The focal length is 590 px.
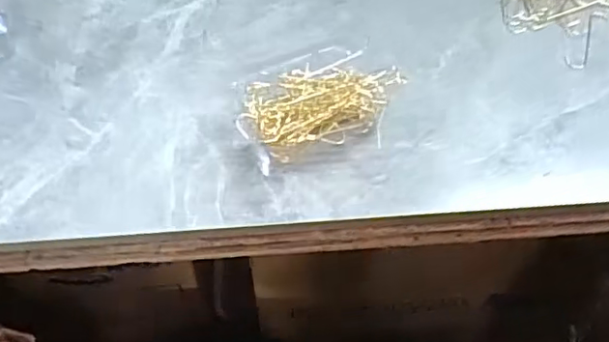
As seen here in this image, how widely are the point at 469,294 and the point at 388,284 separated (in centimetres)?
12.7

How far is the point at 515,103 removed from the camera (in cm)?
35.6

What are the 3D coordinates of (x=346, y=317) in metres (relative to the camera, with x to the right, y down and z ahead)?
(0.064, 0.224, 0.905)

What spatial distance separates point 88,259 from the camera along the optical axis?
1.031 feet

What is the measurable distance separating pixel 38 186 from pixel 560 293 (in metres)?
0.766

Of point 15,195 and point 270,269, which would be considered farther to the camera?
point 270,269

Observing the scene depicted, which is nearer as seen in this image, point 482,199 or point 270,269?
point 482,199

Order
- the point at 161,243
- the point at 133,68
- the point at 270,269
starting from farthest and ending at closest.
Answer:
the point at 270,269, the point at 133,68, the point at 161,243

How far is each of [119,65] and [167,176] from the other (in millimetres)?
102

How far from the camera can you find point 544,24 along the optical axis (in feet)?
1.333

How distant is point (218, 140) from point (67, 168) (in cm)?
8.5

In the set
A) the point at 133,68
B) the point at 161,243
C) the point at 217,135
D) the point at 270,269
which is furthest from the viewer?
the point at 270,269

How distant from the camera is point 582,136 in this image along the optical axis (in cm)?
34.2

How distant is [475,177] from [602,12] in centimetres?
18.3

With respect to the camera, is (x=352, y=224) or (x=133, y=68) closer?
(x=352, y=224)

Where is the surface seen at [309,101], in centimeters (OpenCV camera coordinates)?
(0.3, -3.8, 32.7)

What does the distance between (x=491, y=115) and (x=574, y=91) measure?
5.9 centimetres

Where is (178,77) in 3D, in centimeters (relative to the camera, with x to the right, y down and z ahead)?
(-7.9, -5.9, 37.3)

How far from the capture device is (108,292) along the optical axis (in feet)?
2.924

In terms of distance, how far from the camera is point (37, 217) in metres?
0.310

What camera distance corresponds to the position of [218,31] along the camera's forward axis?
15.84 inches

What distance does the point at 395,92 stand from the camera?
35.9cm

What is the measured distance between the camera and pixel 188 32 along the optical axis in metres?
0.401
